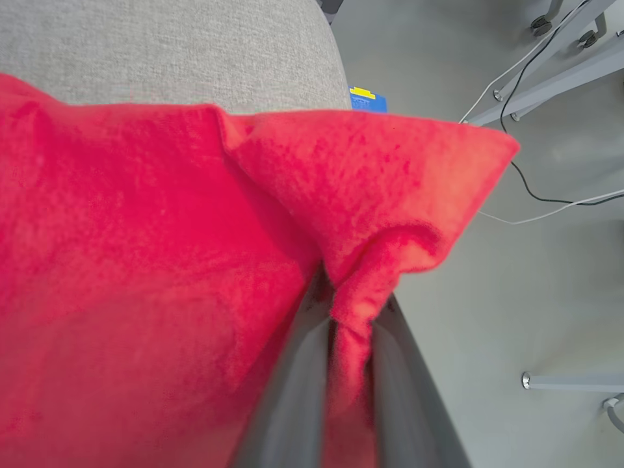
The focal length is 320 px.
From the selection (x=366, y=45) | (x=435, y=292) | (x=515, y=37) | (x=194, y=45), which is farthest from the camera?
(x=515, y=37)

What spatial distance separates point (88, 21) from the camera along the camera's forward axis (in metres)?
0.180

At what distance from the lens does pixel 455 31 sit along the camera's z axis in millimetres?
1129

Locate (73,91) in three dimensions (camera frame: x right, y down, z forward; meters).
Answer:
(-0.121, -0.073, 0.167)

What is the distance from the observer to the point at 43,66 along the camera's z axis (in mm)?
163

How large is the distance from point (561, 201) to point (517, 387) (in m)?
0.655

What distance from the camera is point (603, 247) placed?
3.468 feet

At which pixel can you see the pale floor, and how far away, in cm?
(540,312), 89.8 cm

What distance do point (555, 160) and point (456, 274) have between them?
641 mm

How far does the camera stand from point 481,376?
2.549ft

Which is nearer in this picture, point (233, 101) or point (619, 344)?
point (233, 101)

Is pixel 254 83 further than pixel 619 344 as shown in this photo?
No

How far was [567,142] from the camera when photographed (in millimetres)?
1068

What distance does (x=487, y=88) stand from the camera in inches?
41.32

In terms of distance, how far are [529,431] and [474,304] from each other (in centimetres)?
38.8

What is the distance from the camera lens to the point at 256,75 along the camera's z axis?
223 millimetres

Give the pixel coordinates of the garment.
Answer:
(117, 247)

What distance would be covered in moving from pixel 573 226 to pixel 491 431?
0.753 m

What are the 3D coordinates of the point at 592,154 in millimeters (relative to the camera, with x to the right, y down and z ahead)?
(1065, -304, 1113)
